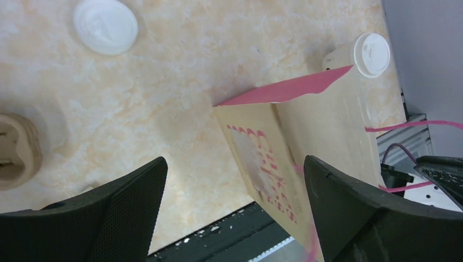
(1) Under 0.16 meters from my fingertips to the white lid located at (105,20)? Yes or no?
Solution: no
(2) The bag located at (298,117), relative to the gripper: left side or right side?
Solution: right
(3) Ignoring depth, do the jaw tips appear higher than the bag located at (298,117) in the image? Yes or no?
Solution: no
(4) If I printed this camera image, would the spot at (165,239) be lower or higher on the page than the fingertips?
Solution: lower
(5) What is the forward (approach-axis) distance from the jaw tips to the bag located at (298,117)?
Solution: 71 millimeters
